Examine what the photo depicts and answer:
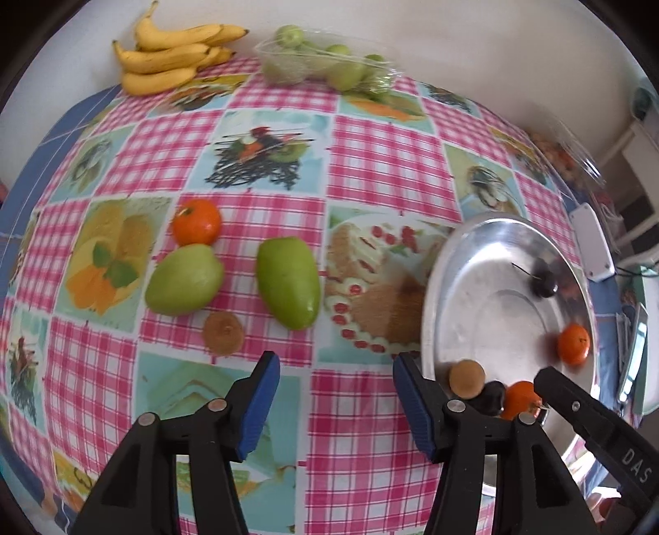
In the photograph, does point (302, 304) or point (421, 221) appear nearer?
point (302, 304)

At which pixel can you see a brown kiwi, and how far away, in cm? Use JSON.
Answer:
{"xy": [466, 378], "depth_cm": 14.3}

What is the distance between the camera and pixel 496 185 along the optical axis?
0.235m

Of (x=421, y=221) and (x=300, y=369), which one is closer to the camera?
(x=300, y=369)

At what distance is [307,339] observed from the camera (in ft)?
0.507

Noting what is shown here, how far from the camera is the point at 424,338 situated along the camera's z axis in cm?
13.1

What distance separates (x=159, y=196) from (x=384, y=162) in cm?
20.7

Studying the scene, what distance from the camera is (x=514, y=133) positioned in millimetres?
310

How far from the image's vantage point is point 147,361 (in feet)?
0.430

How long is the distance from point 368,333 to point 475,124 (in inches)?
14.62

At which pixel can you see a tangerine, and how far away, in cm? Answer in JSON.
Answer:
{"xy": [196, 222], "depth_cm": 13.9}

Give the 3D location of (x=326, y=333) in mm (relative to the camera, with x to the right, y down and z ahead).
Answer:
(-5, 27, 158)

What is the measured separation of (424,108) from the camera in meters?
0.270

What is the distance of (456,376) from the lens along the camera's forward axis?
145 mm

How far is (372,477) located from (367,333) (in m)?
0.098

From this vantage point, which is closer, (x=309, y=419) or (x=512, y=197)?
(x=309, y=419)

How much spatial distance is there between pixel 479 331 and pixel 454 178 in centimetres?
15.6

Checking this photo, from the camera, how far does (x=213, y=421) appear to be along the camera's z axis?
0.065m

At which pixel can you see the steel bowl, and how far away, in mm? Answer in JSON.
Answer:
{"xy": [433, 288], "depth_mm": 141}

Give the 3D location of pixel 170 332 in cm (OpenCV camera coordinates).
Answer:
(-10.8, 2.8, 14.0)
